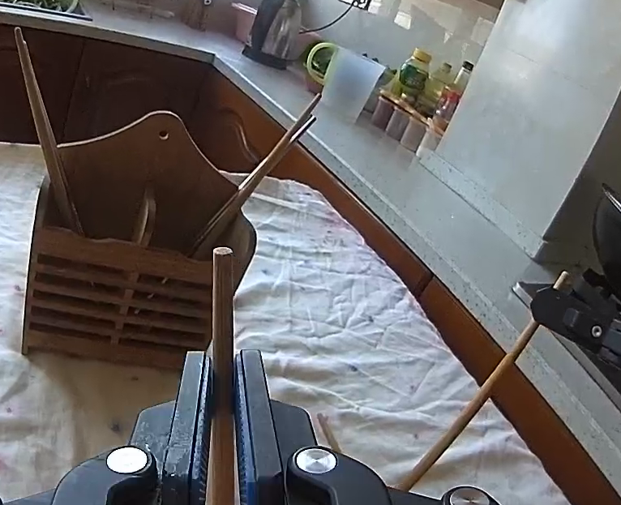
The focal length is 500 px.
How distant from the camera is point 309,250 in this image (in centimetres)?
66.6

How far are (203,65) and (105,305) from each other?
113.9 centimetres

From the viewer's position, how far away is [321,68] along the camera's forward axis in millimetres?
1209

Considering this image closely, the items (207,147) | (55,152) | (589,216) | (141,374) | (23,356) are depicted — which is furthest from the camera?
(207,147)

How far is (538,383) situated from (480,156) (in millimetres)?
595

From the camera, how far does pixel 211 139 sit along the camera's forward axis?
128.7 cm

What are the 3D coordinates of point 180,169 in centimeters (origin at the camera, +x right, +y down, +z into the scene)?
(-9.4, -6.0, 35.2)

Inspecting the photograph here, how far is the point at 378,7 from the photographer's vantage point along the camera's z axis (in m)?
1.584

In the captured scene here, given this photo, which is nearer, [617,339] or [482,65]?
[617,339]

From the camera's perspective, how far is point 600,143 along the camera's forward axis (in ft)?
2.671

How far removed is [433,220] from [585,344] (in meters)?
0.631

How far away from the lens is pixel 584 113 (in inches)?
32.64

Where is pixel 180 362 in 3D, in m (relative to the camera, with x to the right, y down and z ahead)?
(-0.100, 0.087, 0.378)

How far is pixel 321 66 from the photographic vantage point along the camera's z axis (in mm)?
1204

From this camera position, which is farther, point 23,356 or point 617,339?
point 23,356

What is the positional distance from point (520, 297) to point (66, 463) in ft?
2.100

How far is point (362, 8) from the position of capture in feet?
5.397

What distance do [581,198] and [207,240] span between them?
2.617ft

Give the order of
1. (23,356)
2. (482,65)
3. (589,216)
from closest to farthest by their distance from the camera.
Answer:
(23,356) < (589,216) < (482,65)

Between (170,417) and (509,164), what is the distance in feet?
3.308

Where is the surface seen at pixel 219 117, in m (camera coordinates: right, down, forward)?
(-0.233, -0.356, 1.266)

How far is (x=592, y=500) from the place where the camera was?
47.6cm

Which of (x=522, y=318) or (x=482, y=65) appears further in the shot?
(x=482, y=65)
